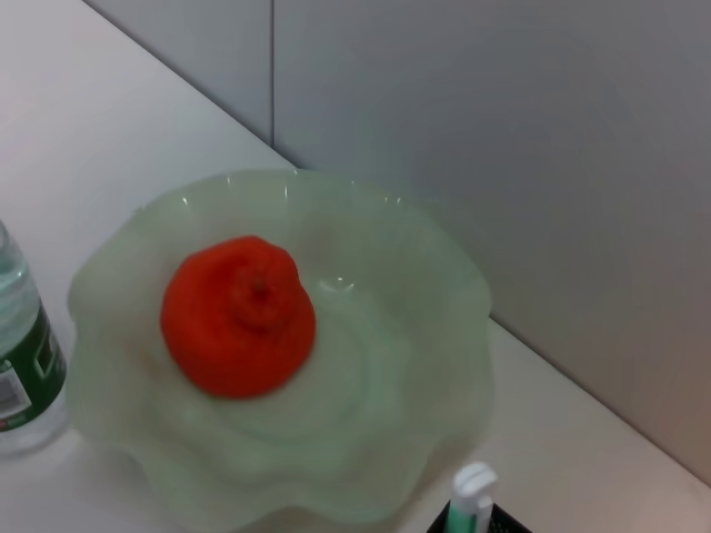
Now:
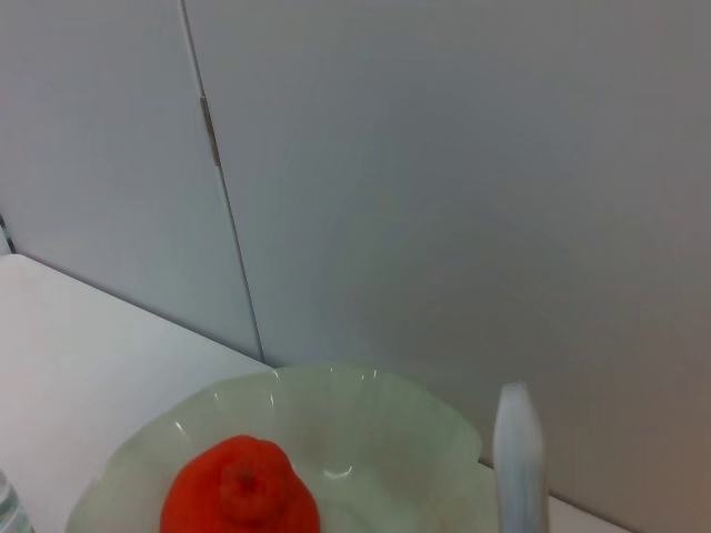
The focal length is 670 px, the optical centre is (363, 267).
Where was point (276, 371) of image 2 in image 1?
[294, 169]
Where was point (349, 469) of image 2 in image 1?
[349, 285]
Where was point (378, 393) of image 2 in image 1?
[395, 221]
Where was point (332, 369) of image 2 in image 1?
[354, 184]
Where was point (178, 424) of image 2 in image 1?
[185, 202]
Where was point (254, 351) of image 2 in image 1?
[266, 133]
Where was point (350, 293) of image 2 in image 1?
[392, 110]
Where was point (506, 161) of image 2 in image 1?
[633, 26]
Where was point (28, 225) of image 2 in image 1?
out of view
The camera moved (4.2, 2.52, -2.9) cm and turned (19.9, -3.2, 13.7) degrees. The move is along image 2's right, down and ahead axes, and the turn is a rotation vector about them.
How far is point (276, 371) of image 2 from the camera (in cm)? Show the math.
Match in image 1: (294, 169)
Lens distortion: small
Without the rotation = (294, 169) rotated by (-19.9, 3.2, -13.7) degrees = (338, 417)
Parallax in x = 338 − 276 = 62 px
Pixels from centre = 338 − 363 = -25 px
Depth = (focal length × move right − pixels from centre × move ahead) / parallax = (670 × 4.2 − (-25) × (-2.9)) / 62 = (2814 − 72.5) / 62 = 2741.5 / 62 = 44.2 cm
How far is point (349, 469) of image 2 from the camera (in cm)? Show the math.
Match in image 1: (349, 285)
Lens distortion: small
Without the rotation = (349, 285) rotated by (-19.9, 3.2, -13.7) degrees = (421, 526)
Parallax in x = 421 − 349 = 72 px
Pixels from centre = 421 − 363 = 58 px
Depth = (focal length × move right − pixels from centre × move ahead) / parallax = (670 × 4.2 − 58 × (-2.9)) / 72 = (2814 − (-168.2)) / 72 = 2982.2 / 72 = 41.4 cm
